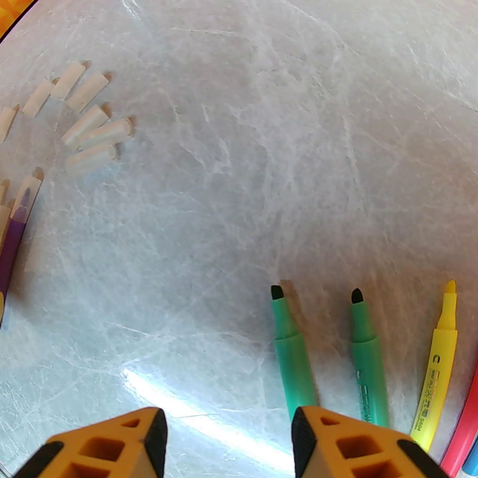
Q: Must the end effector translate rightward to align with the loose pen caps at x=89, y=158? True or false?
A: false
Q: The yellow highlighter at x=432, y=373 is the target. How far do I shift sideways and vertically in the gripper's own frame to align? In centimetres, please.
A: 10.9 cm to the right / 2.8 cm down
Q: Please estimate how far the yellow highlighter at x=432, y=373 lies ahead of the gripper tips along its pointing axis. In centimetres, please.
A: 2.7 cm
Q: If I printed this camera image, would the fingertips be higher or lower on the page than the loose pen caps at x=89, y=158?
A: lower
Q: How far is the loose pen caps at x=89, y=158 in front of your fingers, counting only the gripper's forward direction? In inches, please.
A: 6.0 in
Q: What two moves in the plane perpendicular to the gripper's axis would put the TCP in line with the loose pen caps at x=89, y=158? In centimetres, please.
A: 9.5 cm to the left / 5.4 cm up
